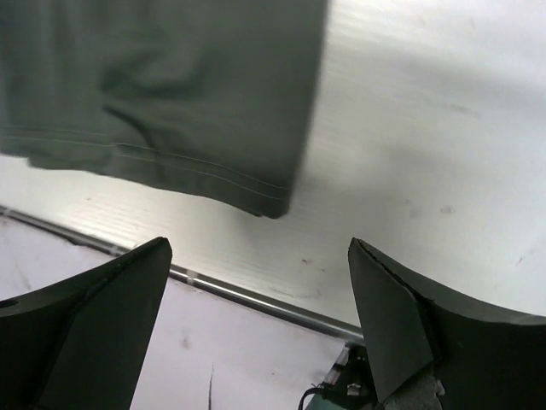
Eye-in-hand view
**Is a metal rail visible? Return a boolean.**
True

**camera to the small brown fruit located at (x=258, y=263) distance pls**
The camera can't see the small brown fruit from here.

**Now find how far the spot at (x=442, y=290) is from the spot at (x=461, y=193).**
It comes to 9.5 centimeters.

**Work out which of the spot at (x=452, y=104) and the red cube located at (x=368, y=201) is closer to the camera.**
No red cube in view, so I can't say.

